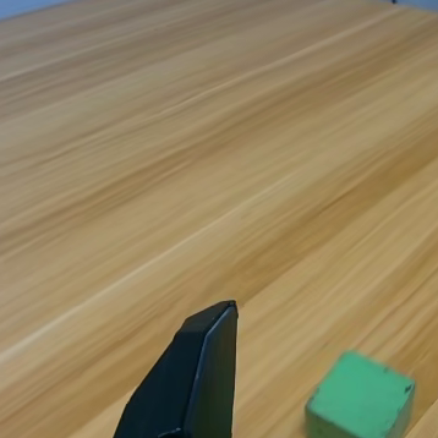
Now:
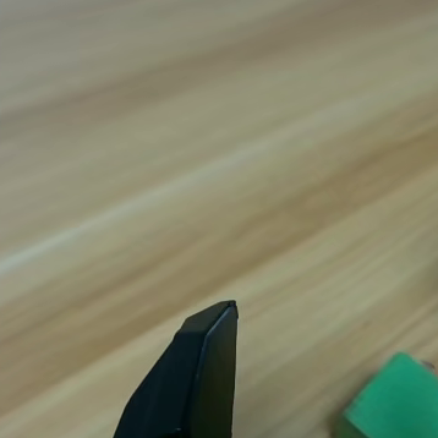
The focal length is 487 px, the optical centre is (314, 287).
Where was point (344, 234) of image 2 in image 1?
[299, 280]
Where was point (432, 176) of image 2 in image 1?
[368, 221]
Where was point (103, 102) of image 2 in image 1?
[76, 213]
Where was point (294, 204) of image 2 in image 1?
[252, 264]
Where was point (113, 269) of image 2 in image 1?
[100, 343]
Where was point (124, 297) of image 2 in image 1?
[112, 364]
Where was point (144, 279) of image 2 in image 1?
[129, 346]
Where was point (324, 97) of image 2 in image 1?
[266, 177]
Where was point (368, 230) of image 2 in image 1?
[320, 273]
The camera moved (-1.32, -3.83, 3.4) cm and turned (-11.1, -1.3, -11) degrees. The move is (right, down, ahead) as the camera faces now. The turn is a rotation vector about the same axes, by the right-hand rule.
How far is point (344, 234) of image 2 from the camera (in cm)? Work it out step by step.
Same point in image 1: (299, 280)
Lens distortion: small
Without the rotation = (299, 280) rotated by (11.1, 1.3, 11) degrees = (321, 183)
Parallax in y = 183 − 234 = -51 px
Pixels from centre = 183 − 287 = -104 px
Depth = (focal length × move down − pixels from centre × move ahead) ÷ parallax = (487 × (-3.83) − (-104) × 3.4) ÷ (-51) = (-1865.21 − (-353.6)) ÷ (-51) = -1511.61 ÷ (-51) = 29.6 cm
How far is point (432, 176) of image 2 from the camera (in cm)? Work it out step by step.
Same point in image 1: (368, 221)
Lens distortion: small
Without the rotation = (368, 221) rotated by (11.1, 1.3, 11) degrees = (403, 135)
Parallax in y = 135 − 176 = -41 px
Pixels from centre = 135 − 287 = -152 px
Depth = (focal length × move down − pixels from centre × move ahead) ÷ parallax = (487 × (-3.83) − (-152) × 3.4) ÷ (-41) = (-1865.21 − (-516.8)) ÷ (-41) = -1348.41 ÷ (-41) = 32.9 cm
